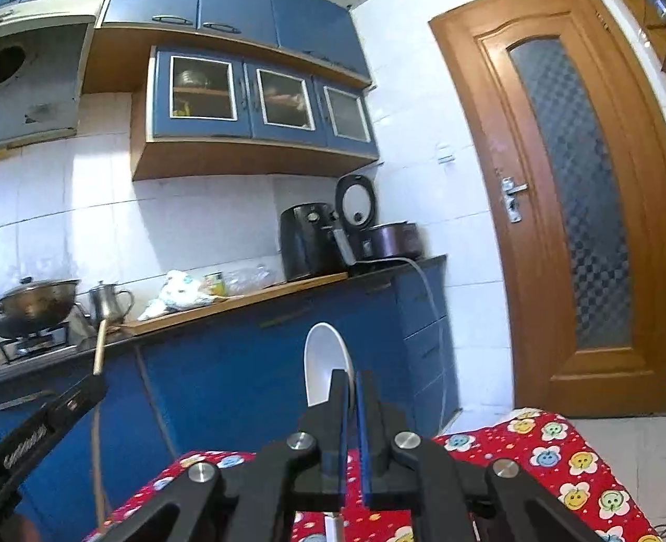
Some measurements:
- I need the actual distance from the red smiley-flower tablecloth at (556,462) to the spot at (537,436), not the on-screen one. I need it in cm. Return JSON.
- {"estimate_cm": 5.6}
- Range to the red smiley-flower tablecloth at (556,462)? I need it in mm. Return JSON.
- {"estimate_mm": 229}
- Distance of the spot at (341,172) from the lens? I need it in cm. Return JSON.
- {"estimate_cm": 163.7}
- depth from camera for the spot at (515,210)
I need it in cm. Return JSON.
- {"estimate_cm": 109.5}
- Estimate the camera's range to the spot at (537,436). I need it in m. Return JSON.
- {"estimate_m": 0.284}
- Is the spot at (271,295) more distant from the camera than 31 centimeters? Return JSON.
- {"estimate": true}
